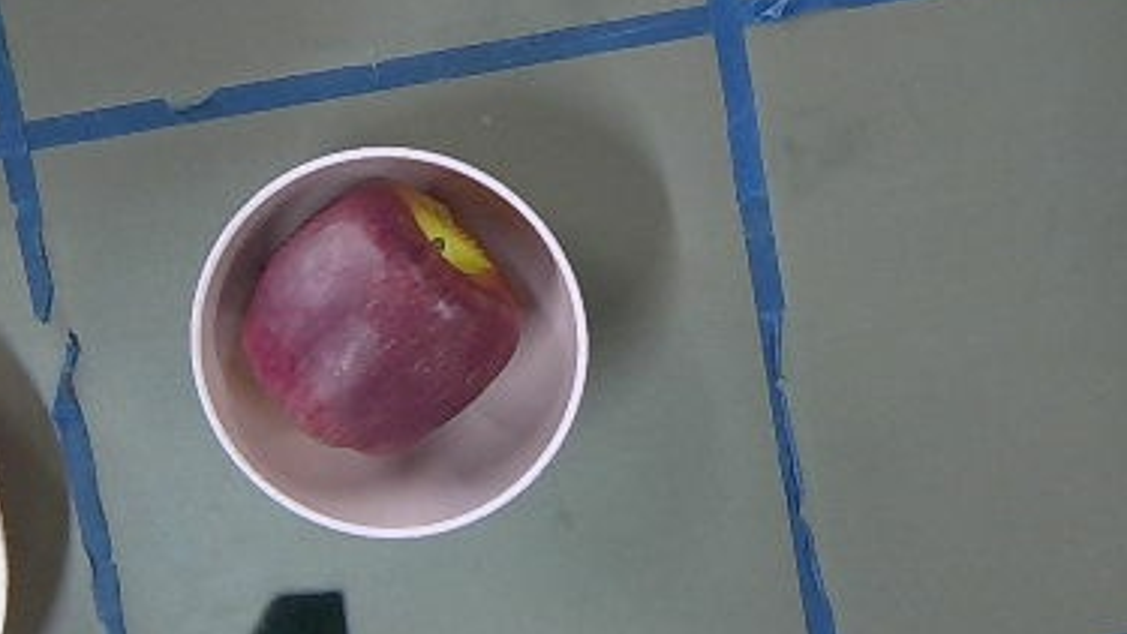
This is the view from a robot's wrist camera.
Could you tell me the width of the apple in centimeters? 7.6 cm
Compared to 7.2 cm, is the bowl located at (479, 458) wider? yes
How far do you reckon the apple located at (386, 320) is from the bowl located at (479, 458) in centimeters? 6.3 cm
